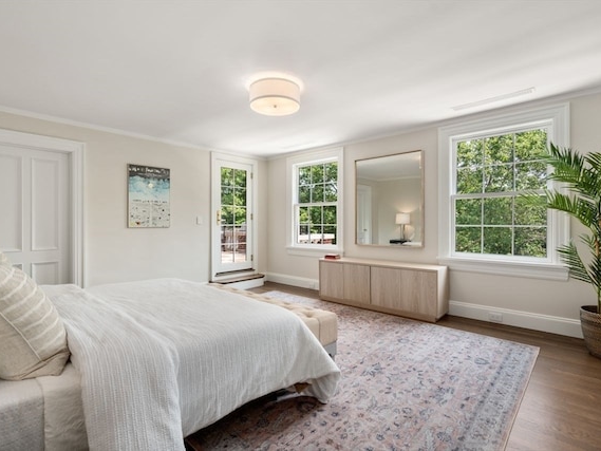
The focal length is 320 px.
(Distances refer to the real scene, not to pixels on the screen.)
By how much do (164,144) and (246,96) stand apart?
2237 mm

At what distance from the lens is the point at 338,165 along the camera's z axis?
5.19 m

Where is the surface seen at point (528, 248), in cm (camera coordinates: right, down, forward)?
(255, 26, 351)

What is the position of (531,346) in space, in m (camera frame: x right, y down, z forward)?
(2.15, 1.13, 2.92)

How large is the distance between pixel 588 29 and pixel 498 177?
1856 millimetres

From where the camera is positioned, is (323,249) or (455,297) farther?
(323,249)

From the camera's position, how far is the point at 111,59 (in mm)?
2508

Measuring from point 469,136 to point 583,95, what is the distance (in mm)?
1093

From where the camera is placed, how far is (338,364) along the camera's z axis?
2.64 meters

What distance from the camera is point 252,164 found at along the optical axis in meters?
6.04

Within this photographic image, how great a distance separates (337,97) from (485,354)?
2773 mm

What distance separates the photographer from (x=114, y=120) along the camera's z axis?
13.2 ft

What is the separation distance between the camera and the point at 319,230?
5536 millimetres

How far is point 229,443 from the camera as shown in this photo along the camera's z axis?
172cm

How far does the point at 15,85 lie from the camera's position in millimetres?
2997

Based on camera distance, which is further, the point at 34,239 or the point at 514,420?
the point at 34,239

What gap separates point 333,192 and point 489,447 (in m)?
4.07

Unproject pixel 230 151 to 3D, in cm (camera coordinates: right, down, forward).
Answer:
(-121, -129, 562)

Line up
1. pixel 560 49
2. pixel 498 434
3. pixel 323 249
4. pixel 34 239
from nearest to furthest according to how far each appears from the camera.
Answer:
pixel 498 434
pixel 560 49
pixel 34 239
pixel 323 249

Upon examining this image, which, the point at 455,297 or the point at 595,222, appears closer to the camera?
the point at 595,222

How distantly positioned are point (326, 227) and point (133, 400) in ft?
14.3

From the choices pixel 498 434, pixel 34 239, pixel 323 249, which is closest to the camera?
pixel 498 434

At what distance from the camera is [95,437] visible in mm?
1172
